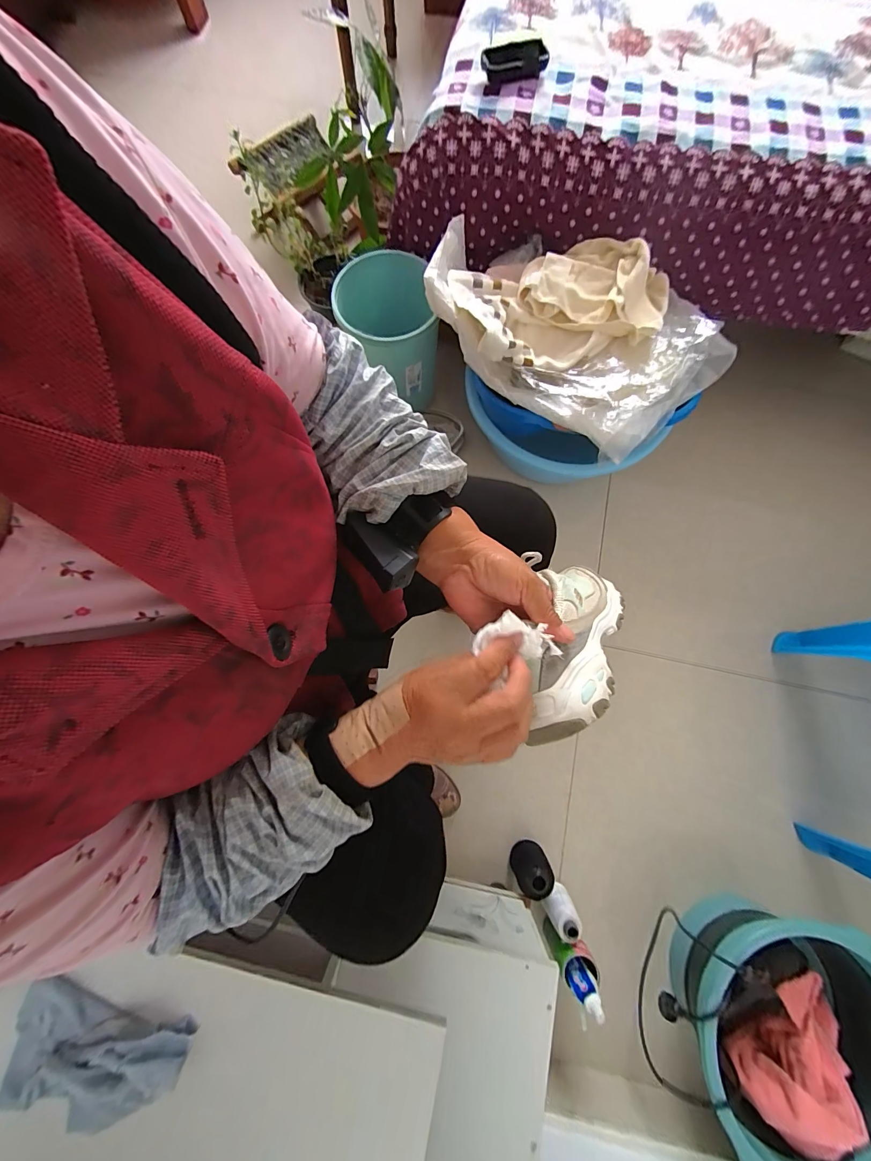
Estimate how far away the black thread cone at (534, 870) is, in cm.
75.6
